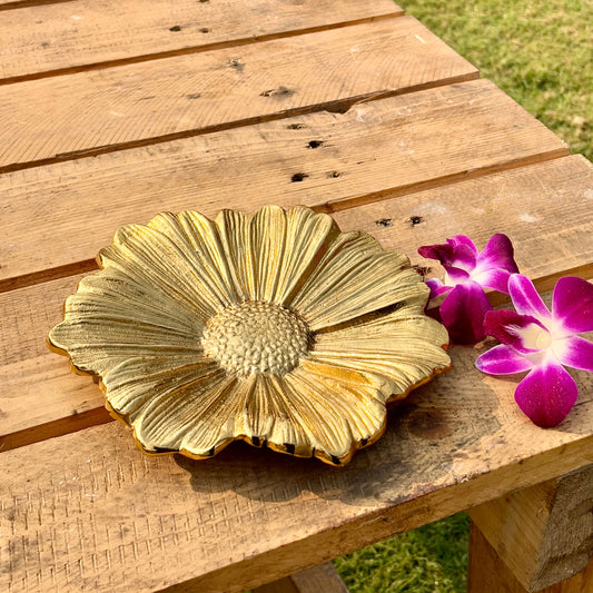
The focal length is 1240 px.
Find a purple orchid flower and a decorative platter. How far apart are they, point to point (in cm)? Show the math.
Purple orchid flower: pixel (470, 282), depth ≈ 57.9 cm
Decorative platter: pixel (253, 333), depth ≈ 55.8 cm
Gap across the image ≈ 10.3 cm
Depth gap = 57.9 − 55.8 = 2.1 cm
Straight-line distance = √(gap across the image² + depth gap²) = √(10.3² + 2.1²) = 10.5 cm
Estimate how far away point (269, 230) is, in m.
0.607
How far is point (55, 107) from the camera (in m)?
0.752
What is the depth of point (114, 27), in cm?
84.4
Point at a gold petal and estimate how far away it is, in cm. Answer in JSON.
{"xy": [388, 349], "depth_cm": 55.3}
